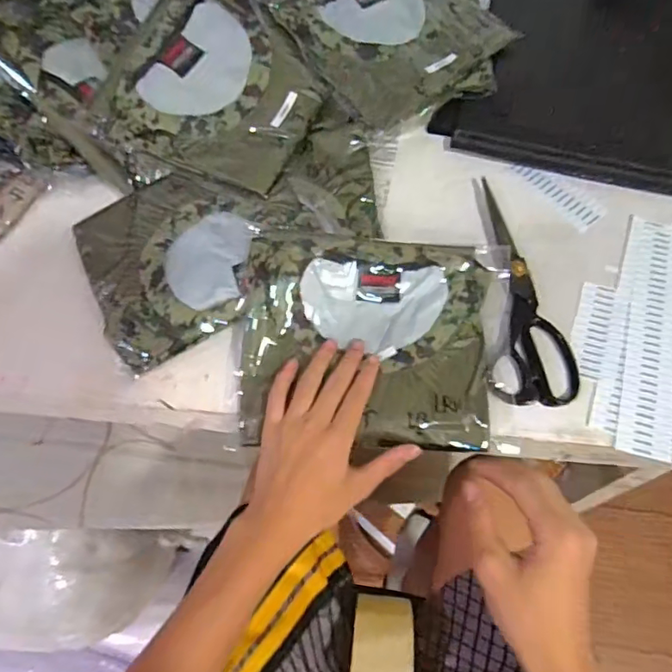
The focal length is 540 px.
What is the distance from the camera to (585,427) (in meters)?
0.444

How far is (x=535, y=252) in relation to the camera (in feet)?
1.741

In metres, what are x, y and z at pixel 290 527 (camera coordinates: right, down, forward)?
(-0.033, 0.144, 0.402)

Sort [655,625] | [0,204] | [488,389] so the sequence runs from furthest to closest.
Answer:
[655,625] > [0,204] > [488,389]

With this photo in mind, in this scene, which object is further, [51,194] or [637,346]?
[51,194]

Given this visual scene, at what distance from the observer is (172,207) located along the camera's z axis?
21.05 inches

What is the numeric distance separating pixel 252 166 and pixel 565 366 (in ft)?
1.161

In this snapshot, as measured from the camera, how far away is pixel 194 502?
0.812 meters

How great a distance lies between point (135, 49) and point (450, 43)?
329 millimetres

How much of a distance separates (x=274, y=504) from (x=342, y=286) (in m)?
0.197

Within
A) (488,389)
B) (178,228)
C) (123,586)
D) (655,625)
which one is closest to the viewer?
(488,389)

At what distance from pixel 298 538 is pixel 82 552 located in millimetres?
595

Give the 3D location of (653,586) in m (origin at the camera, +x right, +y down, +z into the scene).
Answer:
(0.716, 0.564, 1.165)

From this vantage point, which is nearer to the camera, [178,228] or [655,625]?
[178,228]

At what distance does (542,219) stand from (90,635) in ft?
2.999

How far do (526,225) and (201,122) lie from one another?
1.132 ft

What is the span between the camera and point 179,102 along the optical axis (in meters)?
0.548

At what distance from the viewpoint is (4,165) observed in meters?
0.576

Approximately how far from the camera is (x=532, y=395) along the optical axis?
1.492ft

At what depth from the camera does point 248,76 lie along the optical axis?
561 mm

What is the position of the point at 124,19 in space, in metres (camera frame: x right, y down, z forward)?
(-0.215, -0.323, 0.569)

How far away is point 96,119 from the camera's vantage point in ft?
1.762

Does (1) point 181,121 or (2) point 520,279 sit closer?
(2) point 520,279
